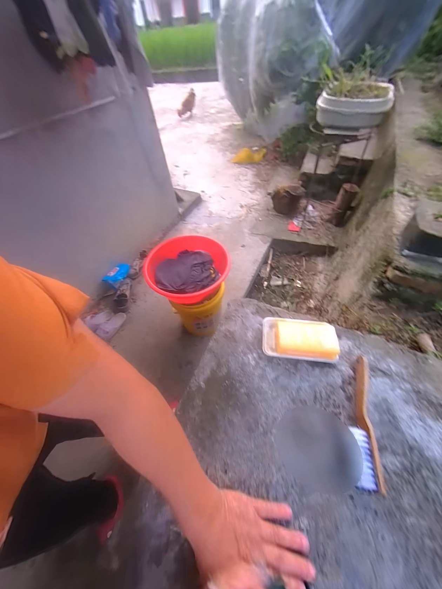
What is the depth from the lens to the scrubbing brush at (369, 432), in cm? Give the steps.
Opposite edges: (357, 356), (378, 492)
Actual size across the line of sight ~ 23.7 cm
Size in pixels = sqrt((378 - 357)**2 + (492 - 356)**2) = 138 px
Focal length ~ 200 px
Depth = focal length * actual size / size in pixels = 200 * 23.7 / 138 = 34.3 cm
